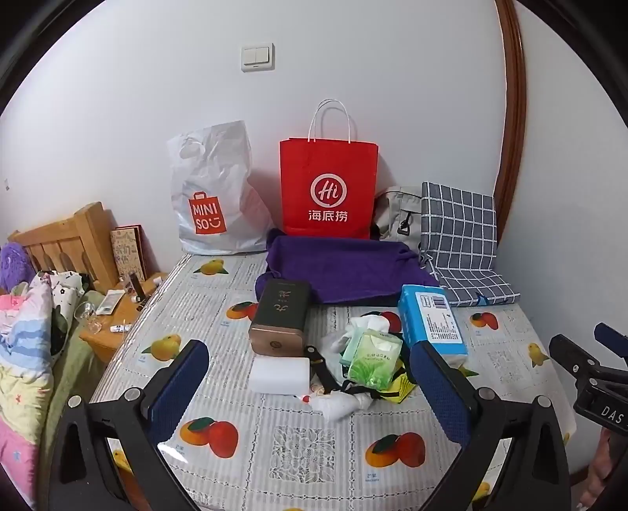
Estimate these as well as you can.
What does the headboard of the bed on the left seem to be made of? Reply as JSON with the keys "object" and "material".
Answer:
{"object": "headboard", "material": "wood"}
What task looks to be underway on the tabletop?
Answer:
Probably tidying or sorting household items
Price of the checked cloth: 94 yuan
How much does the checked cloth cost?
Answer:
94 yuan
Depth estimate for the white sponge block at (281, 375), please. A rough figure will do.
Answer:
30 centimeters
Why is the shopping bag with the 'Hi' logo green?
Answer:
The bag with the 'Hi' logo is actually red, not green.
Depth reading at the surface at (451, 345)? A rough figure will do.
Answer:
31 centimeters
